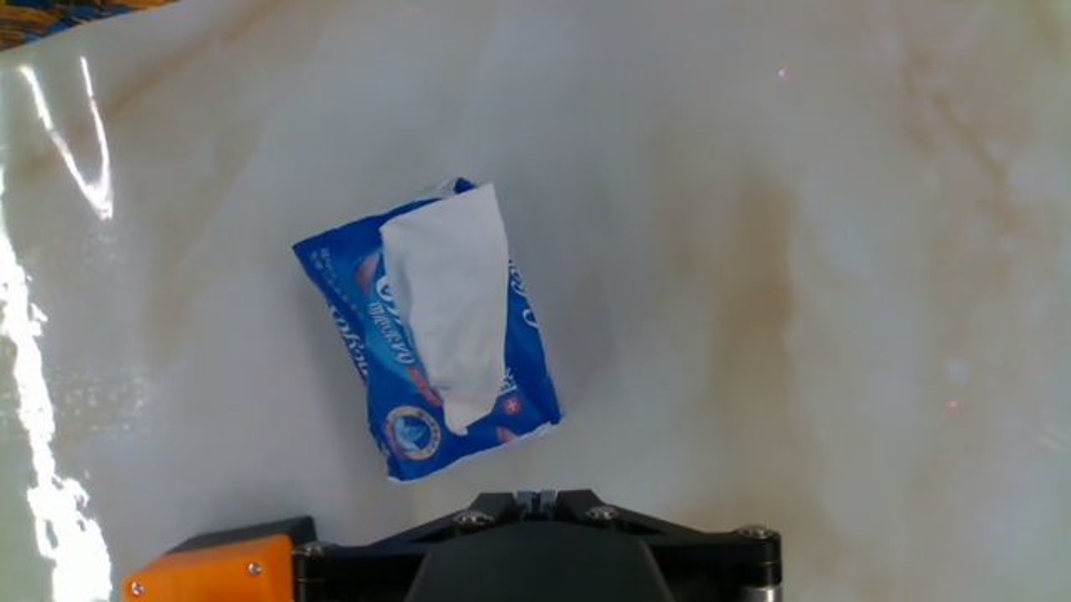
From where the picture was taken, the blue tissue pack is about 0.375 m away.
